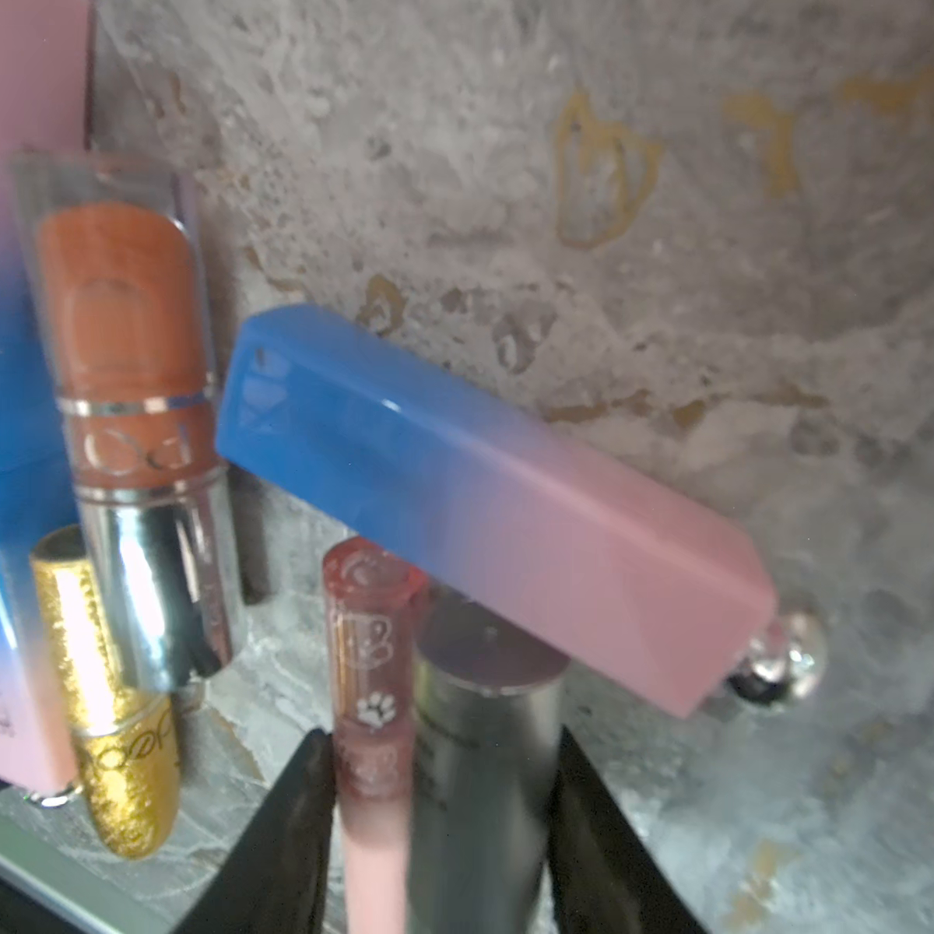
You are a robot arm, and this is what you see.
**Question:** If the arm carries something sideways from the pink gloss tube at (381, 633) to the lipstick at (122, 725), which direction does it move across the picture, left or right?
**Answer:** left

**Question:** Is the lipstick inside a full-height crop that spans from the image's left edge to the gripper?
**Answer:** yes

